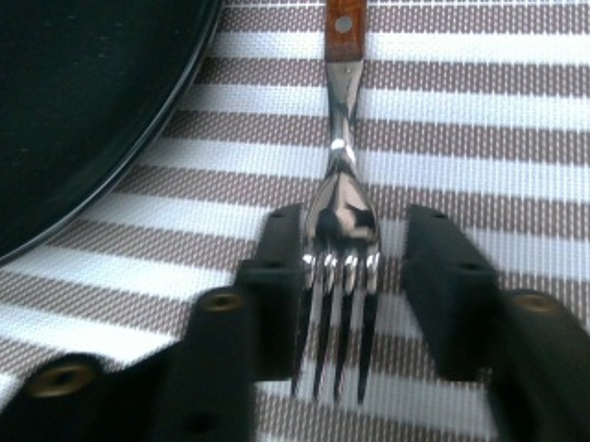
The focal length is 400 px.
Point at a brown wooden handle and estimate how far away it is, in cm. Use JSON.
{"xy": [349, 26], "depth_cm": 12.7}
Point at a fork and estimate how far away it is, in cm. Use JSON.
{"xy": [340, 258], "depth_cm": 9.8}
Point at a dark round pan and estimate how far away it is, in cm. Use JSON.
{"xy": [58, 78], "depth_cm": 15.3}
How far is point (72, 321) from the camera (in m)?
0.137
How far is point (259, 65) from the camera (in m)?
0.147
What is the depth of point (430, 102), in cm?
13.2
